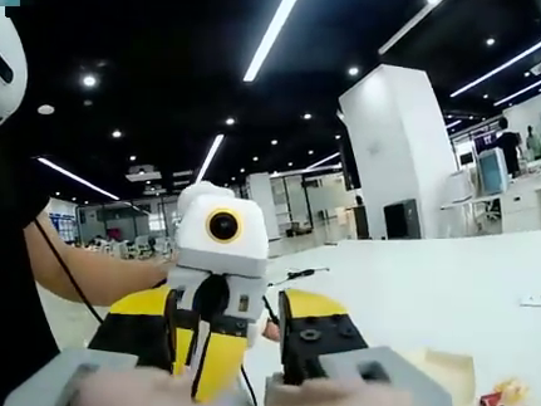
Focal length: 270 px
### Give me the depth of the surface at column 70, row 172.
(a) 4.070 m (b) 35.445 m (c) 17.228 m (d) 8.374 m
a

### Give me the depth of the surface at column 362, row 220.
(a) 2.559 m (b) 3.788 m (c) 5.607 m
b

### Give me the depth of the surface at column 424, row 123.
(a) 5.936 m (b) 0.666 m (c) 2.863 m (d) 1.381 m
c

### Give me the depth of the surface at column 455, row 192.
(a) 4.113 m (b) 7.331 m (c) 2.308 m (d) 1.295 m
c

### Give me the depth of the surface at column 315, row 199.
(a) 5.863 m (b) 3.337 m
a

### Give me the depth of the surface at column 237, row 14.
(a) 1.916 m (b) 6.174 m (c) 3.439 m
a

